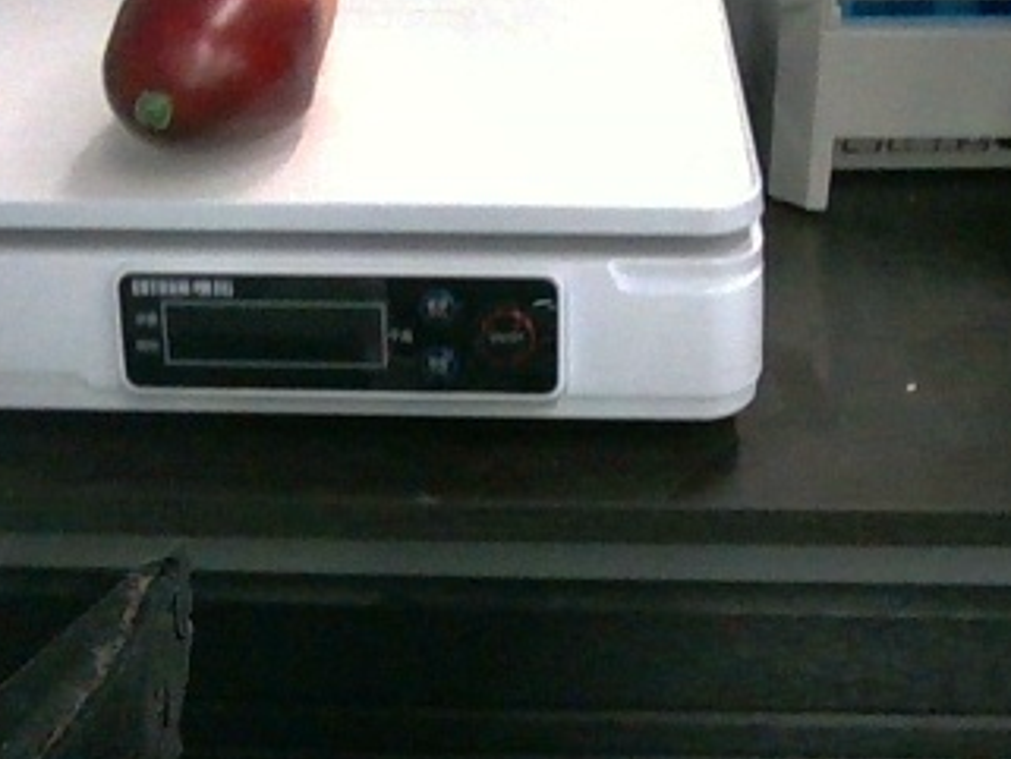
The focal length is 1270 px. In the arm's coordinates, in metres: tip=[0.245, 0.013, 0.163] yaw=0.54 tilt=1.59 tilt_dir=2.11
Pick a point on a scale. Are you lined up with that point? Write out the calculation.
Scale: pixel (212, 294)
Where the gripper would land if lowered straight down: below the picture
Error right in the picture ≈ -0.120 m
Error up in the picture ≈ 0.254 m
Picture right, in the arm's axes = (cos(yaw), sin(yaw)) = (cos(0.54), sin(0.54)) = (0.858, 0.514)
Picture up, in the arm's axes = (-sin(yaw), cos(yaw)) = (-0.514, 0.858)
Move = error right · picture right + error up · picture up = -0.120 · (0.858, 0.514) + 0.254 · (-0.514, 0.858) = (-0.234, 0.156) m
Goal = tip + move = (0.245, 0.013) + (-0.234, 0.156) = (0.011, 0.169) m
Distance to move = √((-0.234)² + 0.156²) = 0.281 m
Lined up (within 0.02 m)? 0.281 ≥ 0.02, so no
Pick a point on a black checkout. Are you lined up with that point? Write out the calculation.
Black checkout: pixel (962, 433)
Where the gripper would land if lowered straight down: below the picture
Error right in the picture ≈ 0.116 m
Error up in the picture ≈ 0.273 m
Picture right, in the arm's axes = (cos(yaw), sin(yaw)) = (cos(0.54), sin(0.54)) = (0.858, 0.514)
Picture up, in the arm's axes = (-sin(yaw), cos(yaw)) = (-0.514, 0.858)
Move = error right · picture right + error up · picture up = 0.116 · (0.858, 0.514) + 0.273 · (-0.514, 0.858) = (-0.041, 0.294) m
Goal = tip + move = (0.245, 0.013) + (-0.041, 0.294) = (0.204, 0.307) m
Distance to move = √((-0.041)² + 0.294²) = 0.297 m
Lined up (within 0.02 m)? 0.297 ≥ 0.02, so no
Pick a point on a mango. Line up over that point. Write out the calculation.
Mango: pixel (212, 39)
Where the gripper would land if lowered straight down: below the picture
Error right in the picture ≈ -0.118 m
Error up in the picture ≈ 0.279 m
Picture right, in the arm's axes = (cos(yaw), sin(yaw)) = (cos(0.54), sin(0.54)) = (0.858, 0.514)
Picture up, in the arm's axes = (-sin(yaw), cos(yaw)) = (-0.514, 0.858)
Move = error right · picture right + error up · picture up = -0.118 · (0.858, 0.514) + 0.279 · (-0.514, 0.858) = (-0.245, 0.179) m
Goal = tip + move = (0.245, 0.013) + (-0.245, 0.179) = (0.000, 0.192) m
Distance to move = √((-0.245)² + 0.179²) = 0.303 m
Lined up already (within 0.02 m)? 0.303 ≥ 0.02, so no
